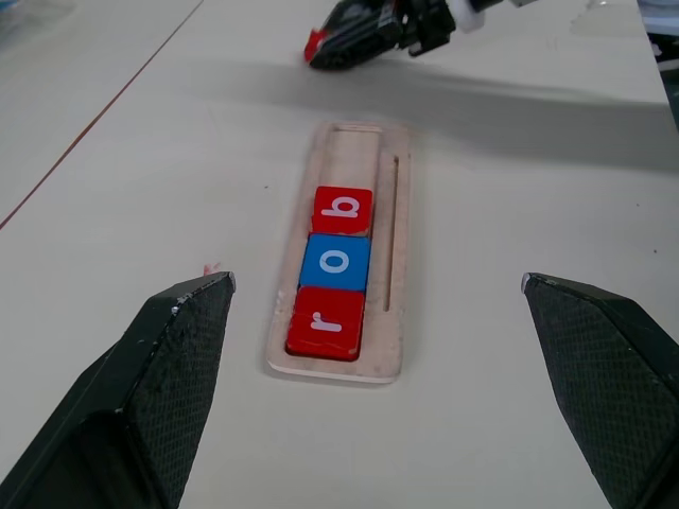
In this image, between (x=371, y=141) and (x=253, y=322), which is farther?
(x=371, y=141)

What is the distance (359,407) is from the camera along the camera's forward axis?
0.551 ft

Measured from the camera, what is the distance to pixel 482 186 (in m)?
0.235

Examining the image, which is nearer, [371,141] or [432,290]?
[432,290]

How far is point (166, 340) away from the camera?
67 mm

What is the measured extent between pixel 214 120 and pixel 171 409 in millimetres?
236

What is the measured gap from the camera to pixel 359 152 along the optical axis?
248mm

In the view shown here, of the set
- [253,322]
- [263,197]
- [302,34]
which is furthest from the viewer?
[302,34]

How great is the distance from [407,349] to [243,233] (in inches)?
3.95

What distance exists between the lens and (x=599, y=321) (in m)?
0.074

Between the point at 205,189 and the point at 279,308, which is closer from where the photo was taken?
the point at 279,308

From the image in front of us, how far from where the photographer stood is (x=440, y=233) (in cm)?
21.6

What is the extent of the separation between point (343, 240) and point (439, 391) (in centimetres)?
8.3

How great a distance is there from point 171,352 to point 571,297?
75 millimetres

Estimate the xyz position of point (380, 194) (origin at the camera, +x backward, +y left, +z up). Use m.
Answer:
(-0.229, -0.023, 0.034)

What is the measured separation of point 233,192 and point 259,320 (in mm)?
81

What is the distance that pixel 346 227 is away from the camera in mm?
211

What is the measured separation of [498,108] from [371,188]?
116 millimetres

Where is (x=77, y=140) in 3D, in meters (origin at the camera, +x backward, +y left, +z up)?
(-0.258, 0.163, 0.072)

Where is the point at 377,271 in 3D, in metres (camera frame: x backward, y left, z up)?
(-0.201, -0.018, -0.007)

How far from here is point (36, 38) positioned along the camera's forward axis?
0.322m

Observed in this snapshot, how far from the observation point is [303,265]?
0.200 meters

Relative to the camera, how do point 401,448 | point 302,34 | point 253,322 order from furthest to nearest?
point 302,34 > point 253,322 > point 401,448
